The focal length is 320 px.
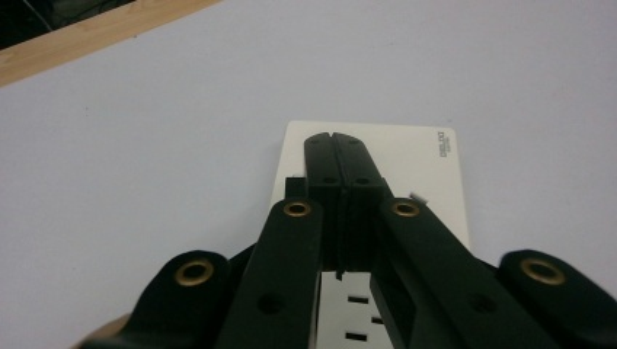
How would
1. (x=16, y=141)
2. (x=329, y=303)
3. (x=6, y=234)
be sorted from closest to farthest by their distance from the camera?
1. (x=329, y=303)
2. (x=6, y=234)
3. (x=16, y=141)

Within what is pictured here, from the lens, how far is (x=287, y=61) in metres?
0.235

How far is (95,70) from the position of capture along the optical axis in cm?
25.7

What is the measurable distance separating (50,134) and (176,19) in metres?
0.162

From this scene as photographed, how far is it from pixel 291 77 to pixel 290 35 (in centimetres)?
5.0

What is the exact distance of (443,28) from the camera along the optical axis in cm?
23.6

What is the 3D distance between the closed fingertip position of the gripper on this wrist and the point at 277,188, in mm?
45

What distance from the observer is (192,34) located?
0.879 feet

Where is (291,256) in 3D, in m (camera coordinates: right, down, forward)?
(-0.003, 0.016, 0.063)

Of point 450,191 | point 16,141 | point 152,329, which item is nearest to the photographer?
point 152,329

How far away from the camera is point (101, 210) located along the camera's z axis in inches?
7.24

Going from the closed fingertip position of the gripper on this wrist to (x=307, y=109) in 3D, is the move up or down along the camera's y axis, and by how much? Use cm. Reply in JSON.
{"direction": "up", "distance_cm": 4.5}

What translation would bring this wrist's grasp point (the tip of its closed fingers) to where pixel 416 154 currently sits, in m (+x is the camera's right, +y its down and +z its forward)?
(0.043, -0.012, 0.042)

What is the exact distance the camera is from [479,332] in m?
0.046

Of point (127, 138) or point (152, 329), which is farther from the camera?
point (127, 138)

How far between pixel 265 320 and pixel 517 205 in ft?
0.514

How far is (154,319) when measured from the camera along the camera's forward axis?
51 mm

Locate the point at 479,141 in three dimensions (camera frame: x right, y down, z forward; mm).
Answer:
(98, -19, 181)

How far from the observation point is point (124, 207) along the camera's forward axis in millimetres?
183

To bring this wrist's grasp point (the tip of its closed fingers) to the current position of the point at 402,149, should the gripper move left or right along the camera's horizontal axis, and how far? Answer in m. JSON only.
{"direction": "right", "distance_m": 0.036}

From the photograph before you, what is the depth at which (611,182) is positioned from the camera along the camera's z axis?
16.0 cm

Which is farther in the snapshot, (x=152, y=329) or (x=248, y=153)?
(x=248, y=153)

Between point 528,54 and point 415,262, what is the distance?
0.728 ft

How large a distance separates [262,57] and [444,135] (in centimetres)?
15.0

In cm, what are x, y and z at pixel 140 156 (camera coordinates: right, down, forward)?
(-10.8, -1.2, 20.2)

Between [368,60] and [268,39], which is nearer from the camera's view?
[368,60]

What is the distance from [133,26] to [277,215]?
33.4 cm
